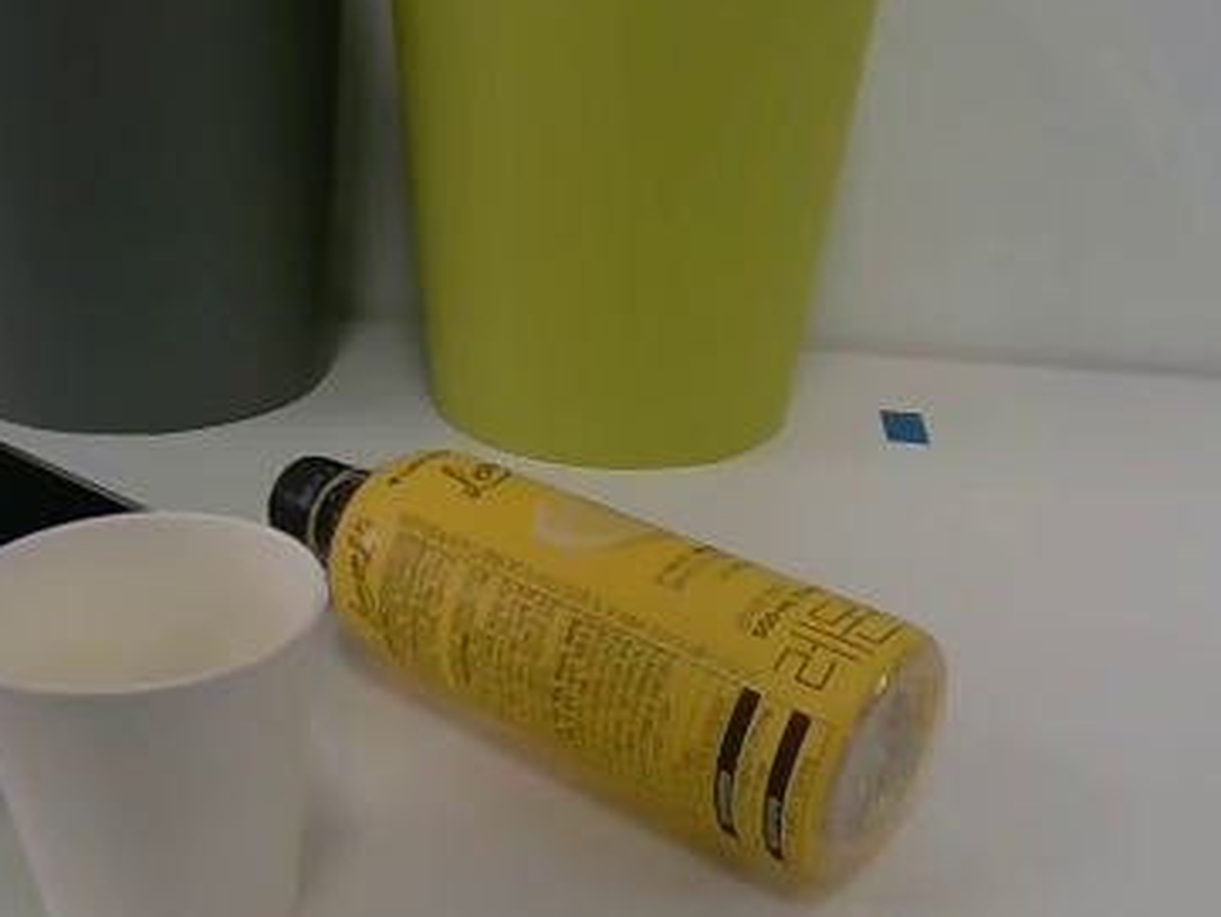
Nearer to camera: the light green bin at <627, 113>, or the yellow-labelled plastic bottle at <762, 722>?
The yellow-labelled plastic bottle is nearer.

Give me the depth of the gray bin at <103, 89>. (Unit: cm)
45.8cm from the camera.

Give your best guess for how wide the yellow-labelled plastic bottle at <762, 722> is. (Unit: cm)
Approximately 6.3cm.

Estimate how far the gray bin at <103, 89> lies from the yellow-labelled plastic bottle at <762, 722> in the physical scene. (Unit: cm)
Close to 33.9cm.

